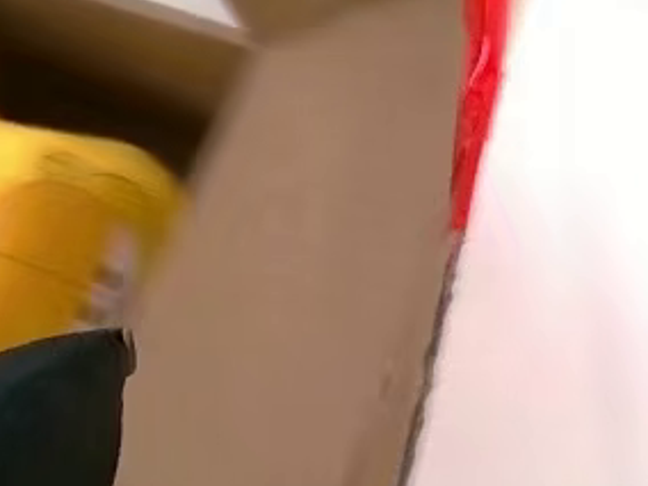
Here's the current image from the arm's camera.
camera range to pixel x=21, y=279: 215 mm.
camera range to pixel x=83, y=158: 232 mm.
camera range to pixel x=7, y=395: 76 mm.
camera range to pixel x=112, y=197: 229 mm.
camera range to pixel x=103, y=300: 221 mm.
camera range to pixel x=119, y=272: 225 mm.
